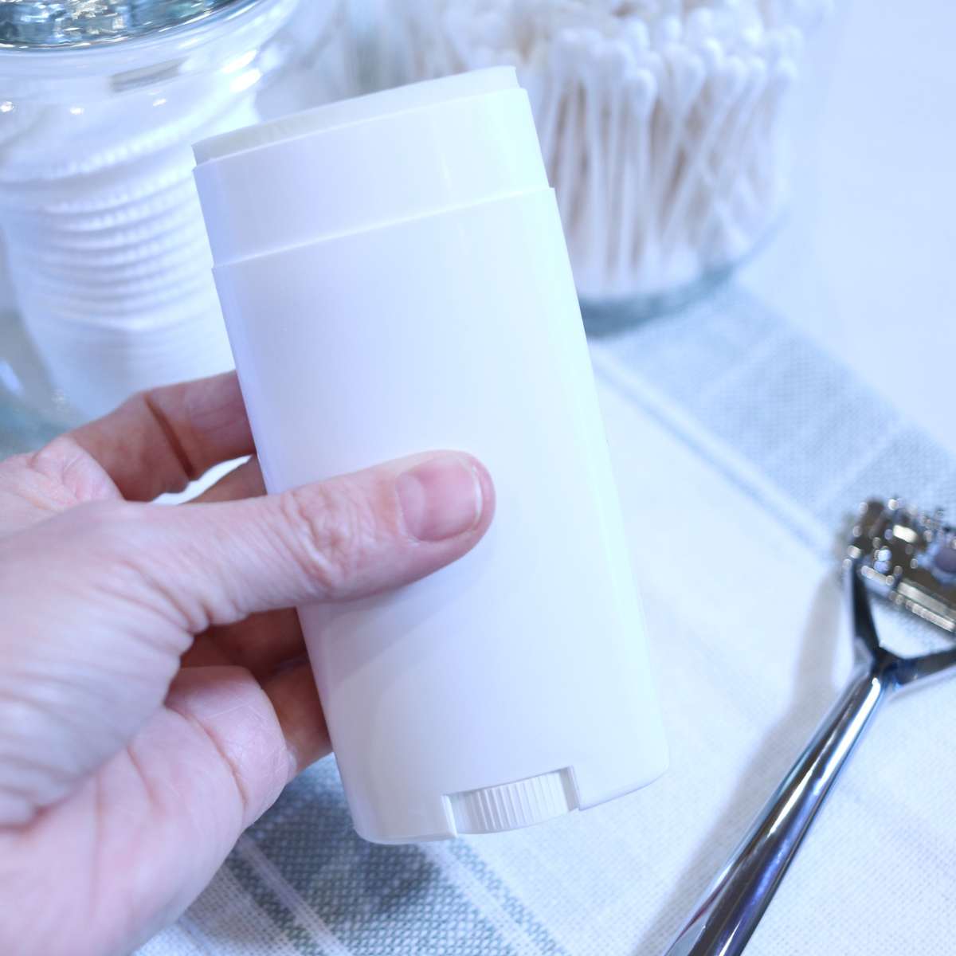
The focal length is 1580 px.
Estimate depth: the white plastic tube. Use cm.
25.2
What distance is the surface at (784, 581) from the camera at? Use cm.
33.3
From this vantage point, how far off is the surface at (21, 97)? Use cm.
30.3
